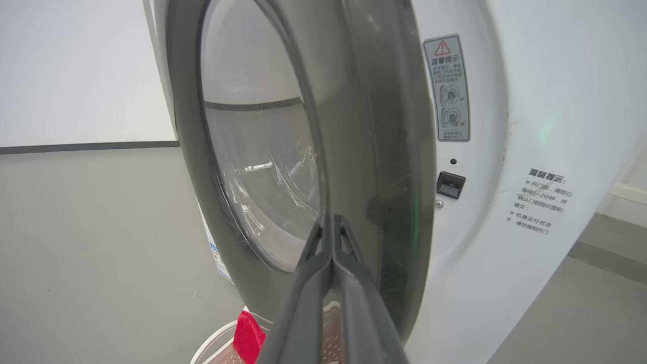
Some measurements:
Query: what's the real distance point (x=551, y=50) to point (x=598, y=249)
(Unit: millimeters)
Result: 1044 millimetres
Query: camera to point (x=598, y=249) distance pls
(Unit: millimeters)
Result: 787 millimetres
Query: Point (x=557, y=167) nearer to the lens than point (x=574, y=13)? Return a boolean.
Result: false
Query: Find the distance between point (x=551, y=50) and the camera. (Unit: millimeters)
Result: 152 millimetres
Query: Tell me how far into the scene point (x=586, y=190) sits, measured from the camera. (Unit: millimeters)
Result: 166 millimetres
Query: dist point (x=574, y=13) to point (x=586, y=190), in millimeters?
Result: 115 millimetres
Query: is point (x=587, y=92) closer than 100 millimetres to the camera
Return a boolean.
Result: false
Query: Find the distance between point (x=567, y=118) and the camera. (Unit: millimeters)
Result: 159 millimetres
